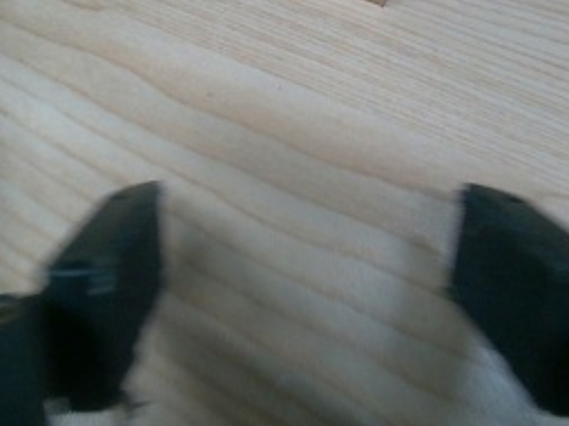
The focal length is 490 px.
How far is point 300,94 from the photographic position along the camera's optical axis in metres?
0.131

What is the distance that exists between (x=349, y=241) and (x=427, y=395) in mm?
36

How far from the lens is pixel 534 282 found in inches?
2.74

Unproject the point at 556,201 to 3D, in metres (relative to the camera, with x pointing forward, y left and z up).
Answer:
(0.119, -0.065, 0.003)

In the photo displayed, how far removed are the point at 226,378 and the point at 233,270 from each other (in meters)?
0.023

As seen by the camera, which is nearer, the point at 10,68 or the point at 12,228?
the point at 12,228

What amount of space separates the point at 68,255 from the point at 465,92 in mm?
111

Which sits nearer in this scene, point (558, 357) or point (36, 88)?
point (558, 357)

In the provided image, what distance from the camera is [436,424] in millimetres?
97

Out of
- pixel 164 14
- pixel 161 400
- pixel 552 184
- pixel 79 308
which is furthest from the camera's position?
pixel 164 14

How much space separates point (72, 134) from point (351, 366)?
89 mm

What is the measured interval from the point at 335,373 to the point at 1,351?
0.065 meters

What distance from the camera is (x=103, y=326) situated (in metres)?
0.064

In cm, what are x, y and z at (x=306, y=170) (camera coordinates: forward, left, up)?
(12.1, -0.5, 1.1)

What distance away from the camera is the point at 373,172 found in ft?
0.398

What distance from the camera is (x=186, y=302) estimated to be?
10.6cm

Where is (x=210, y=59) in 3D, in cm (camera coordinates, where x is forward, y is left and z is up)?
(13.6, 2.1, 4.4)

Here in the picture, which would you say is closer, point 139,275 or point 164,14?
point 139,275

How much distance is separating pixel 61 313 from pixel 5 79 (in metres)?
0.097

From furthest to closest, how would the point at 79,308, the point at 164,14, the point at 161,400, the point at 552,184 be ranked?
the point at 164,14 → the point at 552,184 → the point at 161,400 → the point at 79,308

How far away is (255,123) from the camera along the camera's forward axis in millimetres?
127

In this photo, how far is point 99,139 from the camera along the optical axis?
123mm

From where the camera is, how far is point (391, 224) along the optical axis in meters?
0.116
